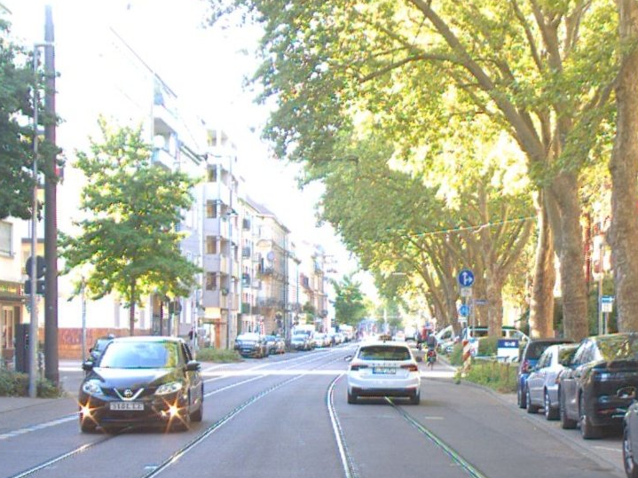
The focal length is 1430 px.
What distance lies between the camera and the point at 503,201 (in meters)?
76.7

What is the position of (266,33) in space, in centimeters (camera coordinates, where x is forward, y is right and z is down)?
(4640, -164, -623)

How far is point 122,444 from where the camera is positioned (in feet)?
70.4

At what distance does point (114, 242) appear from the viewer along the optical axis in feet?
196

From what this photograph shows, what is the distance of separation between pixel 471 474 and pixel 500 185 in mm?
56292

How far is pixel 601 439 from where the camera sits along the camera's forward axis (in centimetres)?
2206

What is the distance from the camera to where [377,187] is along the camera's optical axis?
77731 millimetres

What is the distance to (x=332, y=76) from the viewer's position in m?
43.3

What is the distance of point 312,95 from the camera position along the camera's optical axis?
1772 inches

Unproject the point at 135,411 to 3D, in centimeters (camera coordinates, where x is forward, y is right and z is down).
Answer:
(2335, -295, 266)

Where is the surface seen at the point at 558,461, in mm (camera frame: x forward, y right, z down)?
(18048, 3068, 2711)

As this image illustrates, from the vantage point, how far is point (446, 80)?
172 ft

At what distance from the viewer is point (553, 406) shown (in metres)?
27.4
